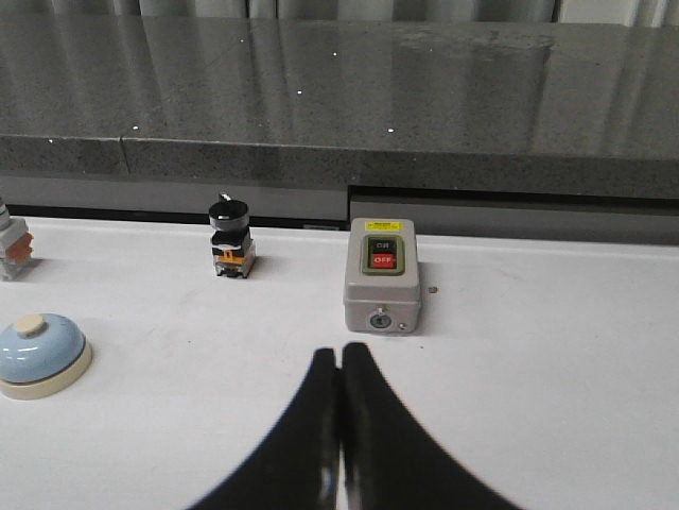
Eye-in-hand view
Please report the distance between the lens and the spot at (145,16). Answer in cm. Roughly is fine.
about 103 centimeters
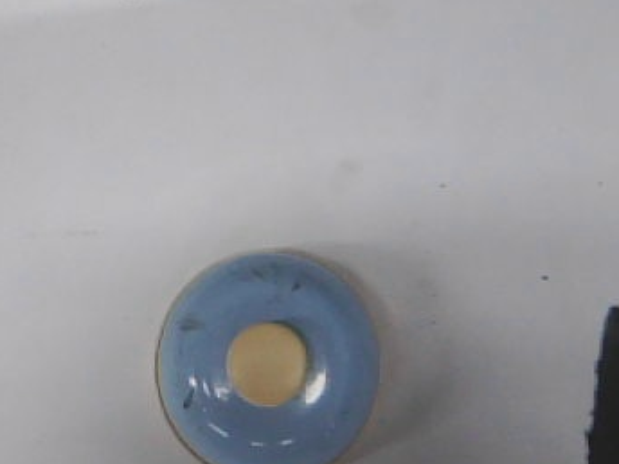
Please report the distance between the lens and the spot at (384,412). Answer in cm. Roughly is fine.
about 26 centimeters
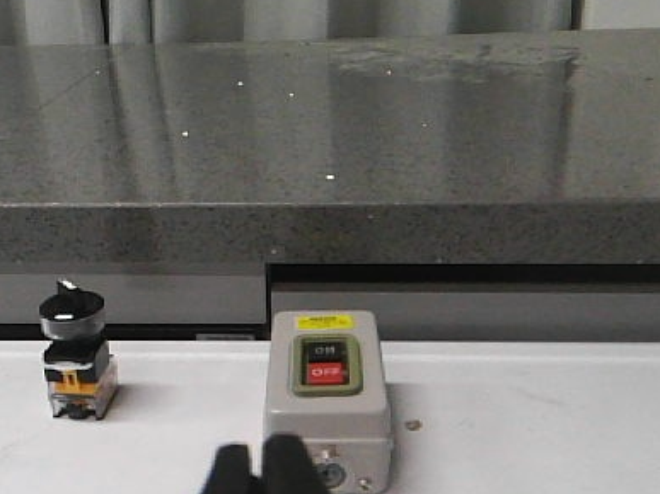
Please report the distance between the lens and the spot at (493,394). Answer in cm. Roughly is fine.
about 48 centimeters
